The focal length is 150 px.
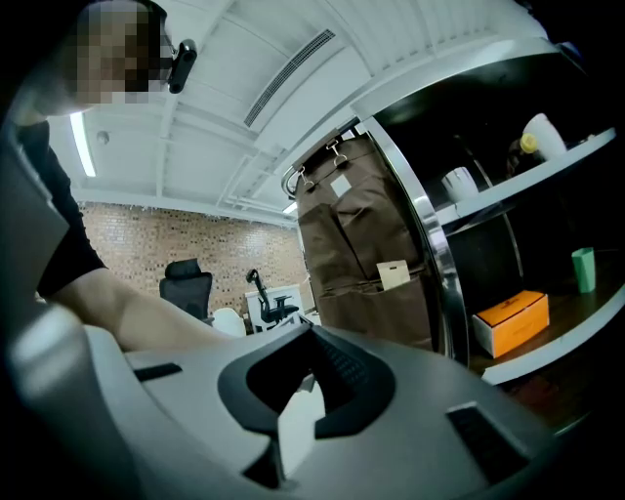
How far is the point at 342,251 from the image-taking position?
0.30 meters

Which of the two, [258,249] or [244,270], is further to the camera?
[258,249]

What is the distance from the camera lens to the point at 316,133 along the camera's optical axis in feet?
6.05

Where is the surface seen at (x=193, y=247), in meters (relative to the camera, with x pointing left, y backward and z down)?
(2.075, -2.166, -0.027)

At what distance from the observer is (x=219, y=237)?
2.55m

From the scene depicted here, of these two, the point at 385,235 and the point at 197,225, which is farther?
the point at 197,225

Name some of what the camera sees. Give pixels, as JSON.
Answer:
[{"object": "strip light", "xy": [83, 147]}]

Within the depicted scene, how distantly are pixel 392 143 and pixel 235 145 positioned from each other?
2489 millimetres

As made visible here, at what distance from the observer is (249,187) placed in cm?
265.5

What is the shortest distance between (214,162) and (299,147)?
4.581 ft

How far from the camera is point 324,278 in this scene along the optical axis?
1.154 ft

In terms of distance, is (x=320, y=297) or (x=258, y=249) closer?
(x=320, y=297)

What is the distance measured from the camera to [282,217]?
12.082ft

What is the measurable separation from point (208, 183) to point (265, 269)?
2032 millimetres

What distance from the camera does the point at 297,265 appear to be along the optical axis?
12.129 ft

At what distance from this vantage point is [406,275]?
214mm

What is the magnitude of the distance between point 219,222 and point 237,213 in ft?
1.45

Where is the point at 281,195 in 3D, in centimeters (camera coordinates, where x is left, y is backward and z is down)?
(68.6, -310.4, -117.4)
